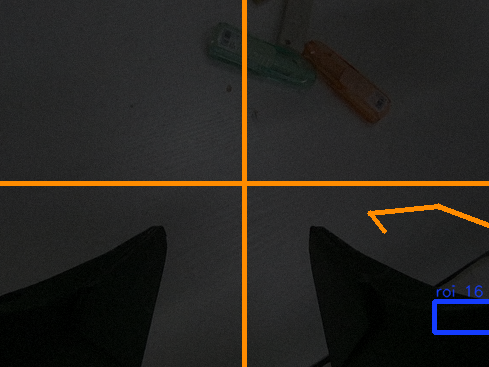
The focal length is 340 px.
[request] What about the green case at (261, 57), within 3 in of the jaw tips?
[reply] No.
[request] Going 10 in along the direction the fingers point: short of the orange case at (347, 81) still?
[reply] No.
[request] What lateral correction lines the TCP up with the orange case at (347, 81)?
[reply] The arm's lateral step to align the jaws with the orange case at (347, 81) is 3 in right.
